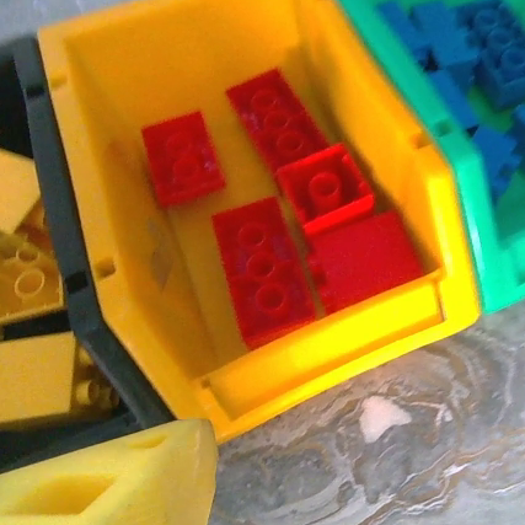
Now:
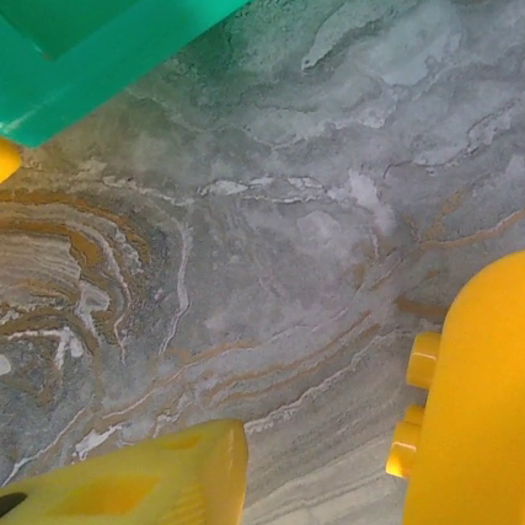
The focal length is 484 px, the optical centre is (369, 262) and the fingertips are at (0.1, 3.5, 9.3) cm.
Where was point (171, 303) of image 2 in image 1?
[502, 400]
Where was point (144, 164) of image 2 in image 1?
[490, 325]
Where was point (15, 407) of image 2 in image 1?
[411, 443]
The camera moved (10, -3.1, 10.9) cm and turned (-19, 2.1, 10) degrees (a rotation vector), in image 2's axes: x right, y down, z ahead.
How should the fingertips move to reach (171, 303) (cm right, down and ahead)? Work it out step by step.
Same point in image 1: (502, 400)
Lens distortion: small
Corrected for the turn = (502, 400) rotated by (19, -2.1, -10) degrees = (487, 214)
Disparity in x = 487 - 171 = 316 px
Pixels from centre = 487 - 369 = 118 px
Depth = (focal length · move right - pixels from centre · move ahead) / disparity = (484 · 10 - 118 · 10.9) / 316 = (4840 - 1286.2) / 316 = 3553.8 / 316 = 11.2 cm
Right of the camera = (x - centre x) · depth / focal length = (171 - 369) · 11.2 / 484 = -4.6 cm
Down from the camera = (y - centre y) · depth / focal length = (303 - 262) · 11.2 / 484 = 0.9 cm
Offset = (right, down, depth) - fingertips = (-4.6, 0.9, 11.2) - (0.1, 3.5, 9.3) = (-4.7, -2.6, 1.9) cm
Would the fingertips close on that exact spot? no
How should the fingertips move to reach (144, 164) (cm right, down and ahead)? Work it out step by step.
Same point in image 1: (490, 325)
Lens distortion: small
Corrected for the turn = (490, 325) rotated by (19, -2.1, -10) degrees = (468, 143)
Disparity in x = 468 - 144 = 324 px
Pixels from centre = 468 - 369 = 99 px
Depth = (focal length · move right - pixels from centre · move ahead) / disparity = (484 · 10 - 99 · 10.9) / 324 = (4840 - 1079.1) / 324 = 3760.9 / 324 = 11.6 cm
Right of the camera = (x - centre x) · depth / focal length = (144 - 369) · 11.6 / 484 = -5.4 cm
Down from the camera = (y - centre y) · depth / focal length = (164 - 262) · 11.6 / 484 = -2.3 cm
Offset = (right, down, depth) - fingertips = (-5.4, -2.3, 11.6) - (0.1, 3.5, 9.3) = (-5.5, -5.8, 2.3) cm
Would the fingertips close on that exact spot? no
